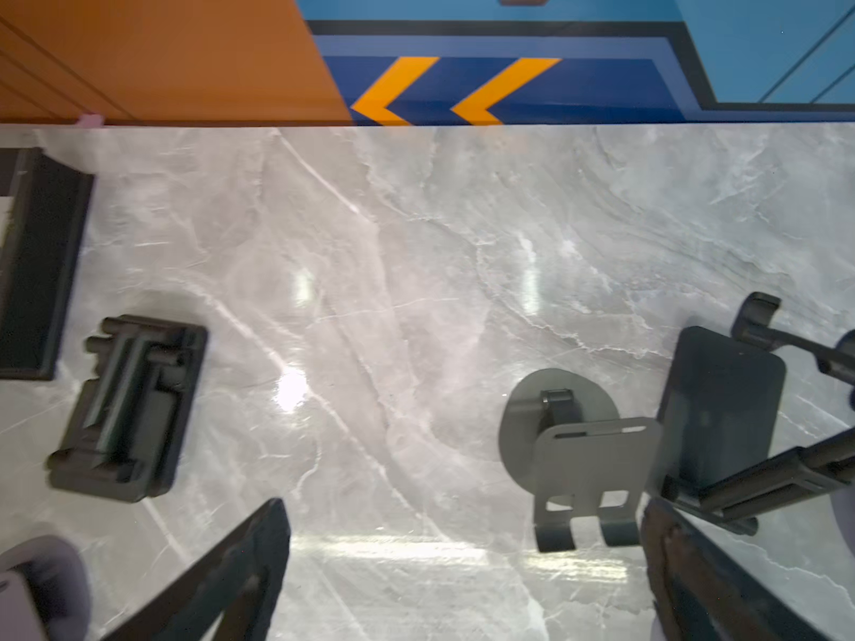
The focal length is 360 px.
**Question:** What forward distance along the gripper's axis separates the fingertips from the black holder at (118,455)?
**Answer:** 0.108 meters.

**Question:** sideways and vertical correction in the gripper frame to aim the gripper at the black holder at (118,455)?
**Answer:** 0.229 meters left, then 0.096 meters down.

